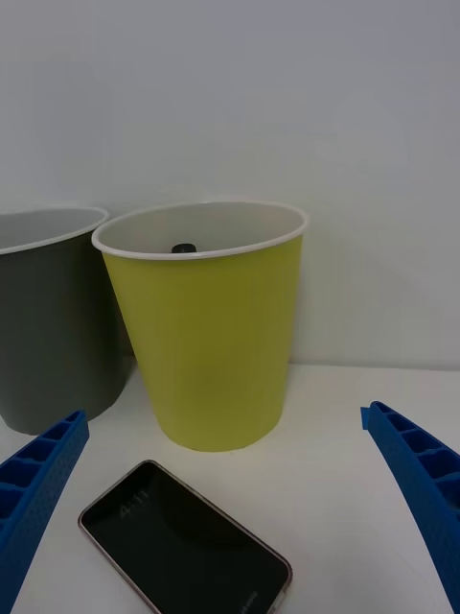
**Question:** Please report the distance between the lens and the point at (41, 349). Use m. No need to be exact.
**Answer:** 0.38

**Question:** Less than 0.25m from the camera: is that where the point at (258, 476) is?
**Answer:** no

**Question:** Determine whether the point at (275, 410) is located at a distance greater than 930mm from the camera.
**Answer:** no

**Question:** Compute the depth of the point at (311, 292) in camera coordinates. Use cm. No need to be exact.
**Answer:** 48

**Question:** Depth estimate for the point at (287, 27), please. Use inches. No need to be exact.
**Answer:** 14

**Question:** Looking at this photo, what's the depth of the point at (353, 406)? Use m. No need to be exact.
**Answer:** 0.46

